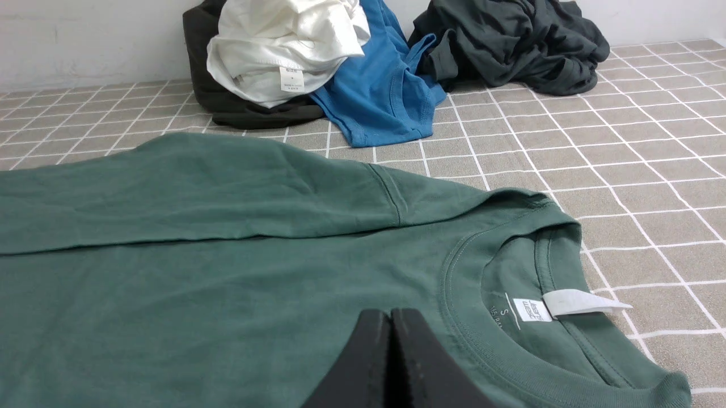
**how much further is the spot at 71,182 than the spot at 309,200 from the cam
I need it in m.**
0.068

**how much further is the spot at 160,175 than the round neckline at 454,283 from the cam
I need it in m.**
0.133

**how much further is the spot at 434,121 than the spot at 250,206 from the cam
I need it in m.**
0.135

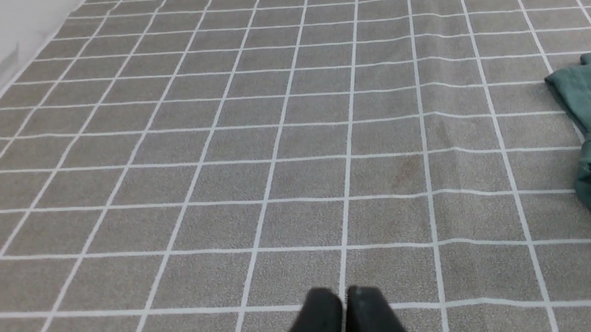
**how much further is the spot at 361,166 than the spot at 303,256 from the cam
I need it in m.**
0.055

**how much further is the spot at 18,132 than the spot at 556,116 from the cam
I need it in m.**
0.066

